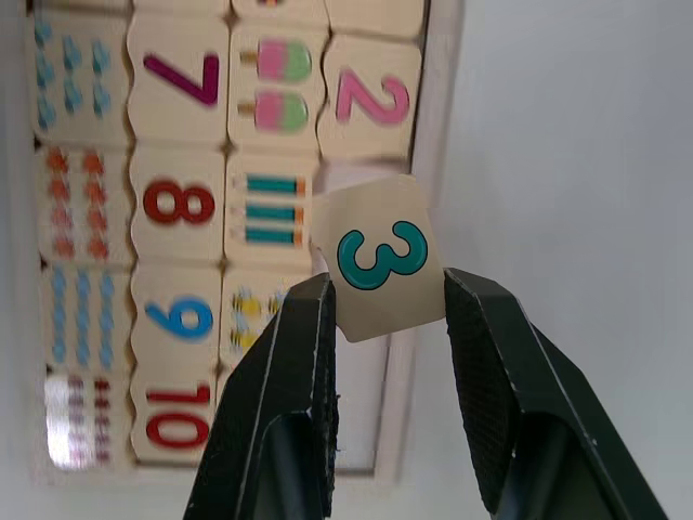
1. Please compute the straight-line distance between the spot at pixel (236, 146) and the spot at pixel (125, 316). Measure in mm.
66 millimeters
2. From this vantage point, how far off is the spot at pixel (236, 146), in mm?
126 millimeters
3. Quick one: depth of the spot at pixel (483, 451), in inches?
2.9 inches
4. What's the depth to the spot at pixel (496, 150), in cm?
13.3 centimeters
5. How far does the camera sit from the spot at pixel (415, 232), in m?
0.098 meters
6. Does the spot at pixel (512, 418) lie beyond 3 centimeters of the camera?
yep
